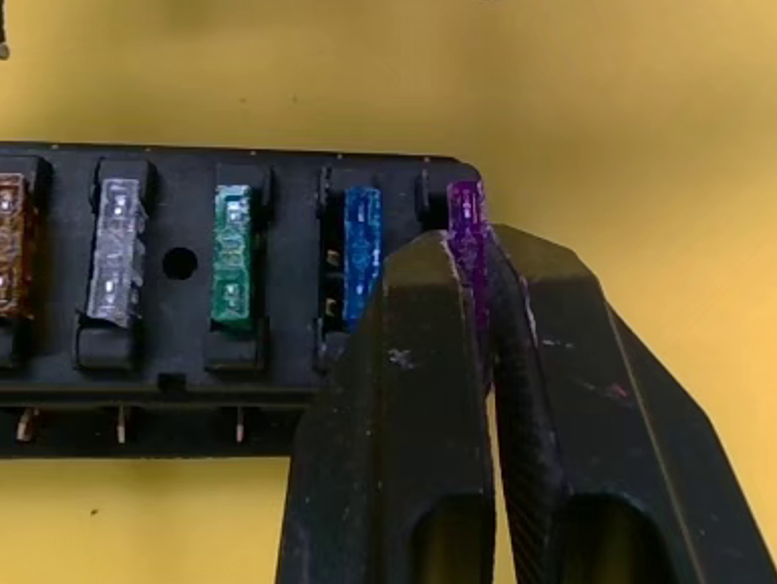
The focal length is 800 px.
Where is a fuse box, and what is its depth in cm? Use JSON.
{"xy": [97, 301], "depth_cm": 10.3}
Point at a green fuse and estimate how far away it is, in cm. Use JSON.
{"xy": [230, 288], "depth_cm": 10.5}
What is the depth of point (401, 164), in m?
0.116
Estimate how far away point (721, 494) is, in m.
0.061
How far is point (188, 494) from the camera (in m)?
0.121
